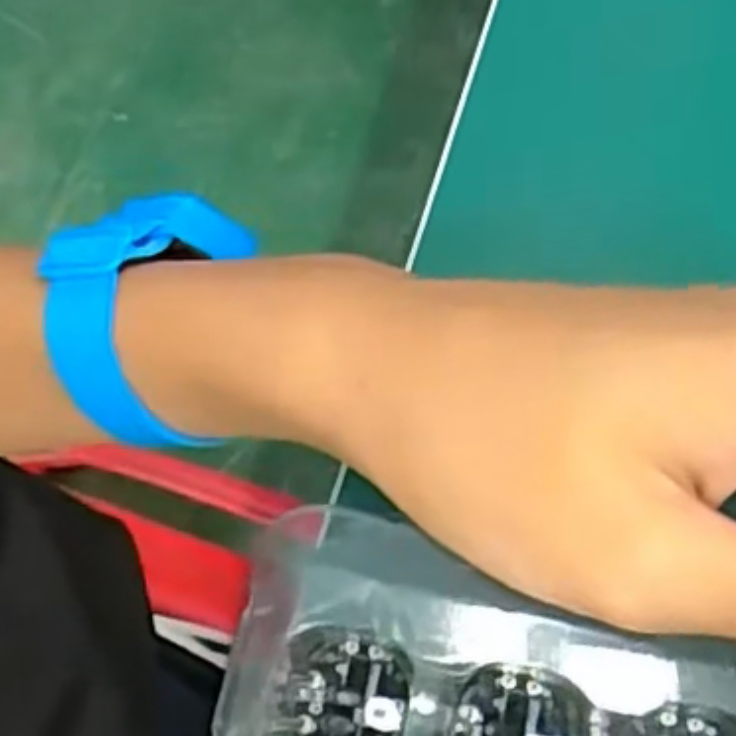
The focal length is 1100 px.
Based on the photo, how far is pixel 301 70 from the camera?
1.012 metres

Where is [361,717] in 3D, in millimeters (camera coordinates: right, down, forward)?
(-1, 67, 222)

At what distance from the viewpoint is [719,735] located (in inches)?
8.59

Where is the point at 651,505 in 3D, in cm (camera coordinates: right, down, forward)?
(4.9, 2.3, 19.1)

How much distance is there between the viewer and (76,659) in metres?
0.372

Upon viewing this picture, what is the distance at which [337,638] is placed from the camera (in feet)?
0.744

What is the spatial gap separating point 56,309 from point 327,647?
9.5cm

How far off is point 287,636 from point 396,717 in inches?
1.03

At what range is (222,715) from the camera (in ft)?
0.732

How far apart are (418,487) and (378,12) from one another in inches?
33.73

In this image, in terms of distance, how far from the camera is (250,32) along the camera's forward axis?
1.012m

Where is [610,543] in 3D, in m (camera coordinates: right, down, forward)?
(0.041, 0.029, 0.191)

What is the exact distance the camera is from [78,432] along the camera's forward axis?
0.272m

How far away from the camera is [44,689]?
36.0cm

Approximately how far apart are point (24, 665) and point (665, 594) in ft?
0.771

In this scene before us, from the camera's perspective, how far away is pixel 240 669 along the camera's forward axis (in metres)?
0.226
